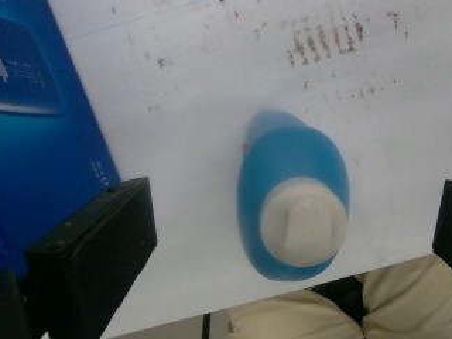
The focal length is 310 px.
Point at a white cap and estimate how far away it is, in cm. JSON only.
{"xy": [302, 213], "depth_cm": 10.3}
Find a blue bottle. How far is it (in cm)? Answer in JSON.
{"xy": [293, 185], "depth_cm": 11.4}
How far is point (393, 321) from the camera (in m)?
0.472
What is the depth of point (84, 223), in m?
0.070
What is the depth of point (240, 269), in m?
0.314
